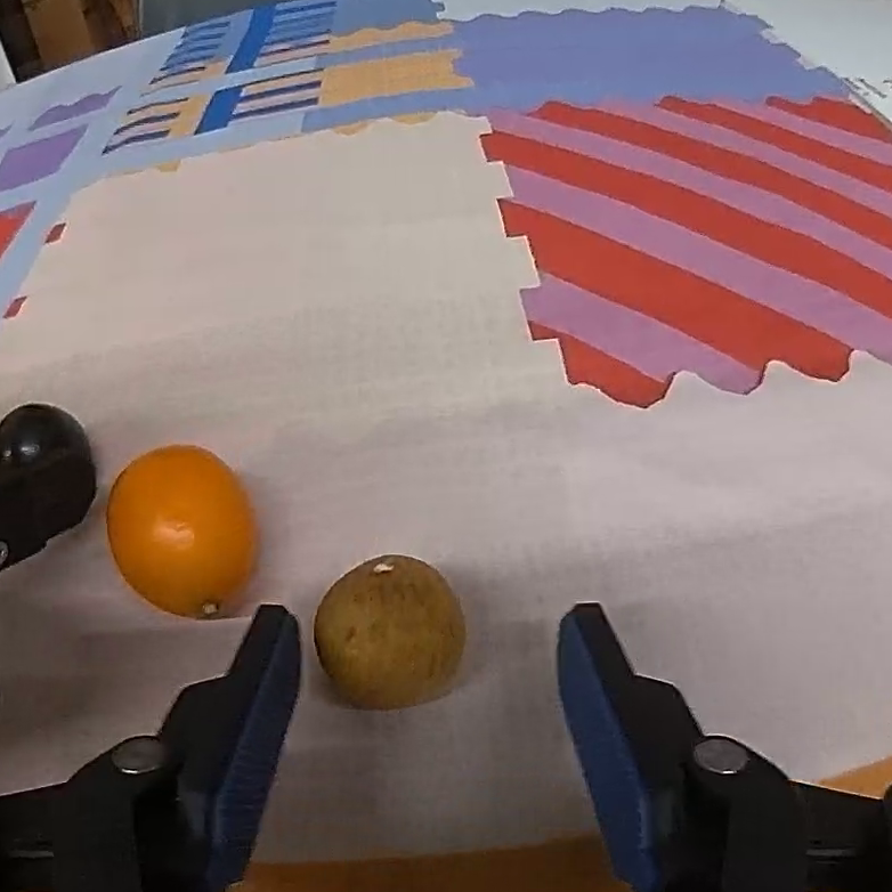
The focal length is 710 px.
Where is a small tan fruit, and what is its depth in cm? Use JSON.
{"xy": [389, 623], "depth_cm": 11.5}
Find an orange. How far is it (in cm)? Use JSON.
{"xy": [179, 515], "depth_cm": 13.0}
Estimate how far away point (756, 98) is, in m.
0.276
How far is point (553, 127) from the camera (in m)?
0.267
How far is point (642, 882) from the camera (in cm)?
6.5
